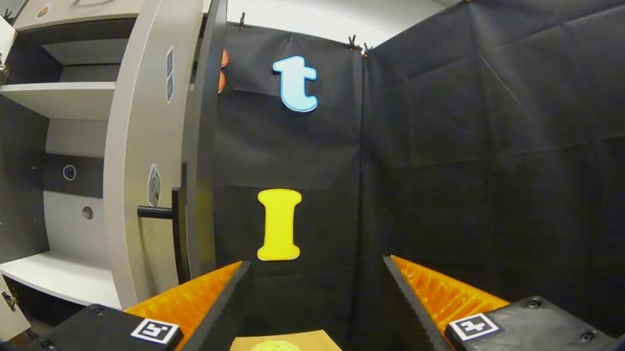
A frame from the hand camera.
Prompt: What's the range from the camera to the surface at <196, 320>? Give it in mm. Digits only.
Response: 88

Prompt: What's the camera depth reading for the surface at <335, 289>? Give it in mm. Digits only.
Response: 1171

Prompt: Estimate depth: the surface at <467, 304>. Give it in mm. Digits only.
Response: 86

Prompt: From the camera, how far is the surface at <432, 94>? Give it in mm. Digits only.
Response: 919

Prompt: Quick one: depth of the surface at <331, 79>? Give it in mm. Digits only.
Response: 1257

